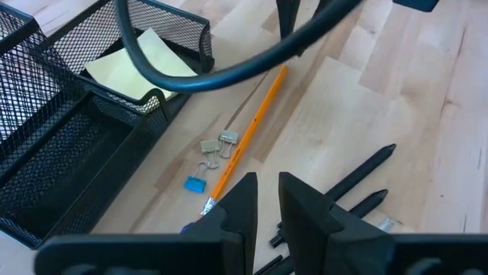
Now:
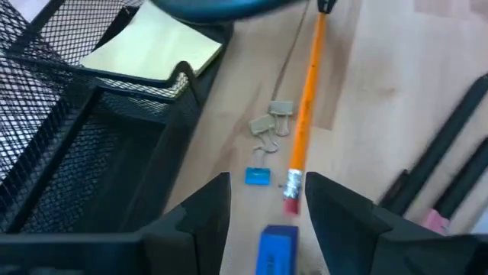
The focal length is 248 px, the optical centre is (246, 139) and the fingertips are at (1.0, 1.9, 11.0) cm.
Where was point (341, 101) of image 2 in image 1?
[278, 143]
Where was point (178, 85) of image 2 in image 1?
[147, 105]
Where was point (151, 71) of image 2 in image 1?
[133, 89]
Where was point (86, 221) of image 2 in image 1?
[55, 190]
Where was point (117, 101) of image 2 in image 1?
[103, 104]
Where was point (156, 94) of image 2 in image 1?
[131, 107]
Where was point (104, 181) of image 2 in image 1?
[78, 162]
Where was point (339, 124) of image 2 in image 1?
[270, 159]
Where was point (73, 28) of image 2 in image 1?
[80, 45]
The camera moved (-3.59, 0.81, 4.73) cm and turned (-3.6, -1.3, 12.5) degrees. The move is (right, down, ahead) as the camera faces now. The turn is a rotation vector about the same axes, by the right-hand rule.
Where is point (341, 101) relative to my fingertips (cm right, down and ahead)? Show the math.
In image 1: (278, 143)
Lens distortion: small
Corrected for the turn = (278, 143) rotated by (3.6, 1.3, -12.5) degrees = (282, 120)
Parallax in x = 282 − 341 = -59 px
Pixels from centre = 282 − 246 = 36 px
Depth = (focal length × move right − pixels from centre × move ahead) / parallax = (248 × (-3.59) − 36 × 4.73) / (-59) = (-890.32 − 170.28) / (-59) = -1060.6 / (-59) = 18.0 cm
Right of the camera = (x − centre x) × depth / focal length = (341 − 246) × 18.0 / 248 = 6.9 cm
Down from the camera = (y − centre y) × depth / focal length = (101 − 139) × 18.0 / 248 = -2.8 cm
Offset = (right, down, depth) − fingertips = (6.9, -2.8, 18.0) − (1.0, 1.9, 11.0) = (5.9, -4.7, 7.0) cm
Is that point where the fingertips would close? no
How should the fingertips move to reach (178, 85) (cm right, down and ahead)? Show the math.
In image 1: (147, 105)
Lens distortion: small
Corrected for the turn = (147, 105) rotated by (3.6, 1.3, -12.5) degrees = (146, 111)
Parallax in x = 146 − 178 = -32 px
Pixels from centre = 146 − 246 = -100 px
Depth = (focal length × move right − pixels from centre × move ahead) / parallax = (248 × (-3.59) − (-100) × 4.73) / (-32) = (-890.32 − (-473)) / (-32) = -417.32 / (-32) = 13.0 cm
Right of the camera = (x − centre x) × depth / focal length = (178 − 246) × 13.0 / 248 = -3.6 cm
Down from the camera = (y − centre y) × depth / focal length = (85 − 139) × 13.0 / 248 = -2.8 cm
Offset = (right, down, depth) − fingertips = (-3.6, -2.8, 13.0) − (1.0, 1.9, 11.0) = (-4.6, -4.7, 2.0) cm
Is that point where the fingertips would close? no
